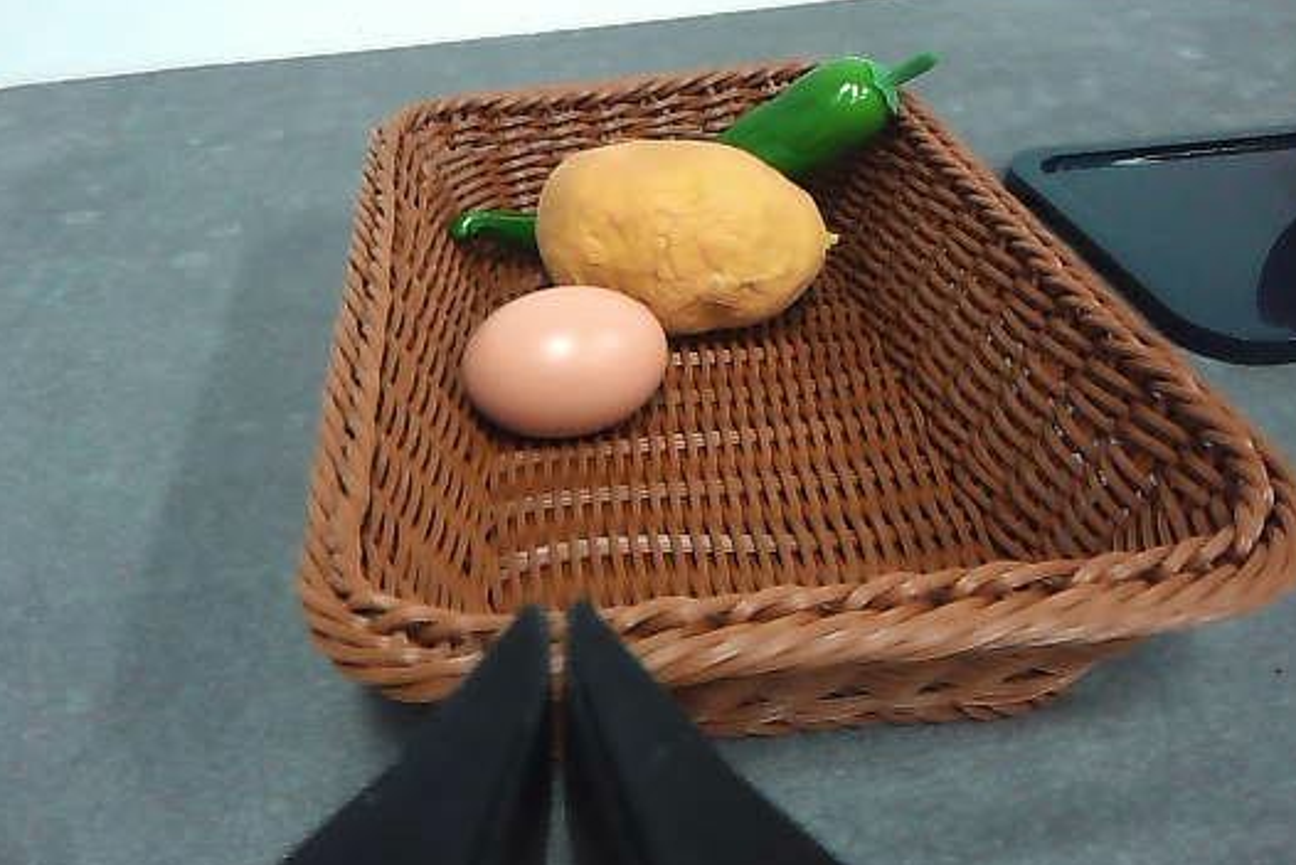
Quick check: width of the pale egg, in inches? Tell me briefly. Edge to edge, the pale egg spans 2.3 inches.
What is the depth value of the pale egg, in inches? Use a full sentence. The pale egg has a depth from the camera of 12.2 inches.
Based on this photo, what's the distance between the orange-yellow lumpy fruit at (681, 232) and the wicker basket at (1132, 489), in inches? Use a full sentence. The actual distance between the orange-yellow lumpy fruit and the wicker basket is close to 5.6 inches.
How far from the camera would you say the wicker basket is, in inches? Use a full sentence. From where the picture was taken, the wicker basket is about 9.8 inches away.
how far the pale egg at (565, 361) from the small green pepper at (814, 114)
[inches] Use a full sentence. The vector from the pale egg to the small green pepper has a length of 5.7 inches.
